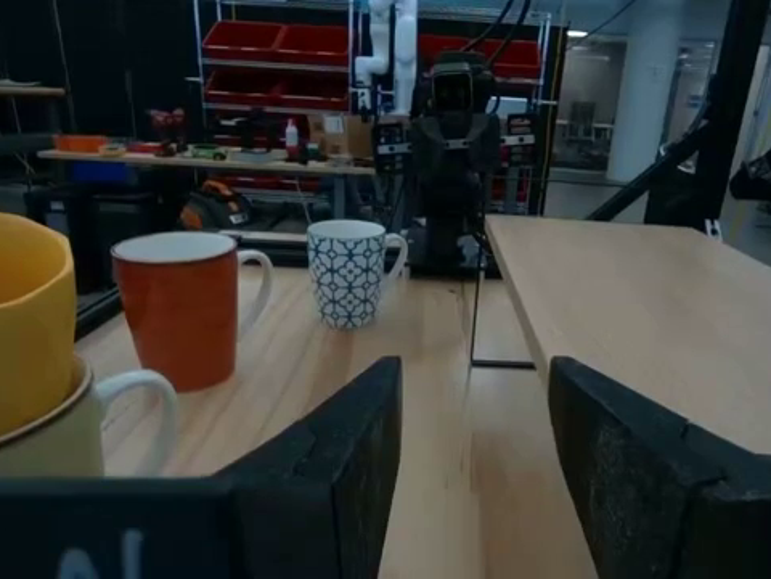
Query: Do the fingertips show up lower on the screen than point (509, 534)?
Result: No.
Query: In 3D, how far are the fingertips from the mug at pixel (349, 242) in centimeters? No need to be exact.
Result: Looks like 45 cm.
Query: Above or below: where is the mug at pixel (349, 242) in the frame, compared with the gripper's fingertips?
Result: The mug at pixel (349, 242) appears above the gripper's fingertips in the frame.
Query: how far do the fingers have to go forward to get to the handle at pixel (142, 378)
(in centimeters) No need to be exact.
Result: That'd be 15 cm.
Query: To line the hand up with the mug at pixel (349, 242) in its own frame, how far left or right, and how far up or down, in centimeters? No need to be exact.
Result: To line the gripper up with the mug at pixel (349, 242) in its own frame, it should move 10 cm to the left and 8 cm down.
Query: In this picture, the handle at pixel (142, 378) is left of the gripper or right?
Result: I'm going with left.
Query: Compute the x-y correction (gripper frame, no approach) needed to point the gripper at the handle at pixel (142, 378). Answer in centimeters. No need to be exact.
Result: Go 17 cm to the left and 8 cm down.
